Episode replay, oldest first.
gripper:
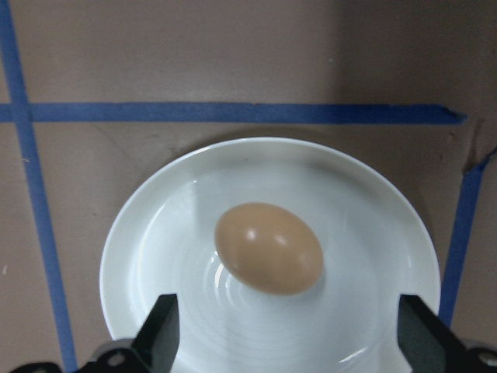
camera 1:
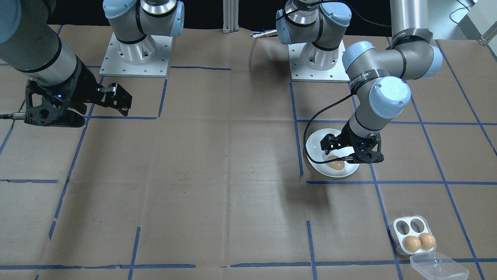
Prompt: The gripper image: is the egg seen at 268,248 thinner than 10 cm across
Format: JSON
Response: {"answer": true}

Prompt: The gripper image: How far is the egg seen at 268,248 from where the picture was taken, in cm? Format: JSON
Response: {"answer_cm": 19.4}

